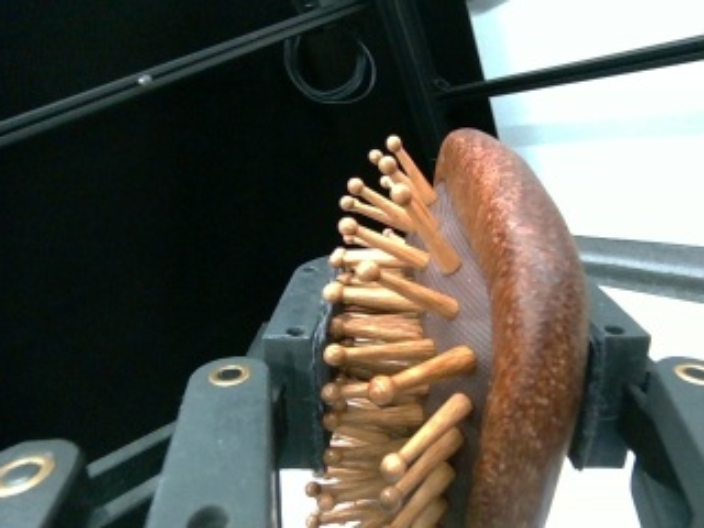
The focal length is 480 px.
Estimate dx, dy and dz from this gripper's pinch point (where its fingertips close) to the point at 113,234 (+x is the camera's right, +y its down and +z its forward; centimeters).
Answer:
(-56.8, -7.6, 104.0)

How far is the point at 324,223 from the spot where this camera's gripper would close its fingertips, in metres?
1.346

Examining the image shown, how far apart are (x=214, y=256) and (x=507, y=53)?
1.055 m

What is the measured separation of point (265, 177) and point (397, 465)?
1308mm

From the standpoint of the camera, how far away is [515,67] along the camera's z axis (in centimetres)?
142.9

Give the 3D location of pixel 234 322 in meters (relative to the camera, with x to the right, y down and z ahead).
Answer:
(-0.321, 0.161, 1.347)

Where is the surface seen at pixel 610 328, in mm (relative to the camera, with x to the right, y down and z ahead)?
(44, 11, 78)

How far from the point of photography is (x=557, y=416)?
6.5 cm

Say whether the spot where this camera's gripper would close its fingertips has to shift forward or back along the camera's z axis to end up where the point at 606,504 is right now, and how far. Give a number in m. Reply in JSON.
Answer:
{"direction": "forward", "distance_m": 0.180}

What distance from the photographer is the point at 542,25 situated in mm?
1303

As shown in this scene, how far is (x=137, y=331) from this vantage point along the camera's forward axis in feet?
4.001

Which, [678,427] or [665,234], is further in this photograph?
[665,234]

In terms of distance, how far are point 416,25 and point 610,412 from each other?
1.430 metres

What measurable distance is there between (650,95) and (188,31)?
1169mm

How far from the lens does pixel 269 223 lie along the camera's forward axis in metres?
1.359

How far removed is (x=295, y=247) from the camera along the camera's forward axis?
1413 millimetres

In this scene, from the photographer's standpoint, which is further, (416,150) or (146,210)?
(416,150)

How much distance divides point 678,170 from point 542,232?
57.18 inches

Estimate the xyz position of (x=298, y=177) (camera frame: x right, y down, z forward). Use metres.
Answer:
(-0.151, -0.248, 1.382)

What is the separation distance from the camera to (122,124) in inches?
43.86

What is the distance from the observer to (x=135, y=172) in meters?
1.150

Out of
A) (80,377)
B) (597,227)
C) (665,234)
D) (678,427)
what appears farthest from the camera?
(597,227)

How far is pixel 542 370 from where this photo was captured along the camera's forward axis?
0.065 meters

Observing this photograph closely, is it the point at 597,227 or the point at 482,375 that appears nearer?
the point at 482,375

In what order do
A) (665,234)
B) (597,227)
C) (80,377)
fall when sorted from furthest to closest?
(597,227), (665,234), (80,377)

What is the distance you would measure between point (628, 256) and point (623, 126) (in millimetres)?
416

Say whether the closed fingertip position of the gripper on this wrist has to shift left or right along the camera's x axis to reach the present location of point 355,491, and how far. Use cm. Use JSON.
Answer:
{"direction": "left", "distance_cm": 1.7}
